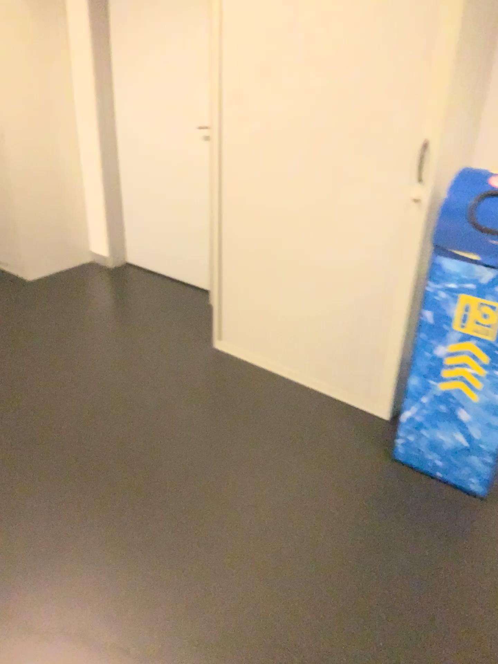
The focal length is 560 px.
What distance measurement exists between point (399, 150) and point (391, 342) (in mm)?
758

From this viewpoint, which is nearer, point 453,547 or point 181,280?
point 453,547

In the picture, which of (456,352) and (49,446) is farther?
(49,446)

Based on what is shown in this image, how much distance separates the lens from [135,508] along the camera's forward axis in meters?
1.91

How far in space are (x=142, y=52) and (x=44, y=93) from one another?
0.65m

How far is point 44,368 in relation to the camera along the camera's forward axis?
2.69 meters

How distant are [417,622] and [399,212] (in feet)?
4.41

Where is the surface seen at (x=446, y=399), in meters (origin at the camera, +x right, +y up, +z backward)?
(0.69, -0.26, -1.95)

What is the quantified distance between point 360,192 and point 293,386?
968 millimetres

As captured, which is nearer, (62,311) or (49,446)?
(49,446)

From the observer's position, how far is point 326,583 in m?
1.67

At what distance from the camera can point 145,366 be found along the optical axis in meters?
2.75

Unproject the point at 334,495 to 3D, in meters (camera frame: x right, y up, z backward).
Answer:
(0.31, -0.61, -2.00)

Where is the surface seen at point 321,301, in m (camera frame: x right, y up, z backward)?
(0.32, 0.10, -2.42)

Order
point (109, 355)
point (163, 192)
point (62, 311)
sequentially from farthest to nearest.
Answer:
point (163, 192)
point (62, 311)
point (109, 355)

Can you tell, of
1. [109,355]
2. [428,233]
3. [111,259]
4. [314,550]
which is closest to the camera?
[314,550]

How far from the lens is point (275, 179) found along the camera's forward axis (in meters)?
2.35

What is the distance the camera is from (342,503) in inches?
77.6

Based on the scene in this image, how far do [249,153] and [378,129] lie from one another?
1.97 ft

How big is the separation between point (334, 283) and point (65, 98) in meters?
2.23

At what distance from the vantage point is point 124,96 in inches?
136

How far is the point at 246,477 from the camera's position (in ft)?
6.78

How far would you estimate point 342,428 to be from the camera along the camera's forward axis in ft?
7.75
